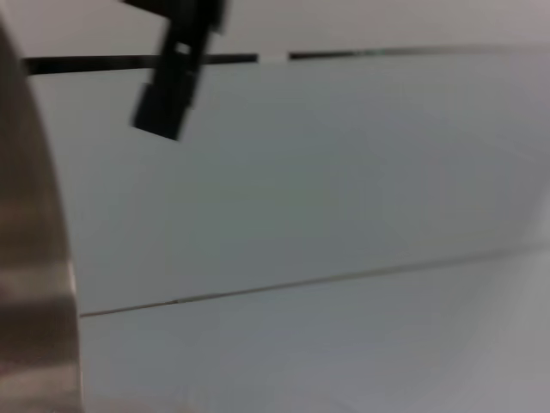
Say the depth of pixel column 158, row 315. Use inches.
20.6 in
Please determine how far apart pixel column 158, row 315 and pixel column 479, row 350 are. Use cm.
32.8 cm
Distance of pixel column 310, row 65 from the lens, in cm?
82.7 cm
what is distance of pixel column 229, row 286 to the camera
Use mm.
557 mm
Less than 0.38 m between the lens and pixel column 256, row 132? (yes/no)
No
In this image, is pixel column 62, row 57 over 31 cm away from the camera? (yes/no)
Yes
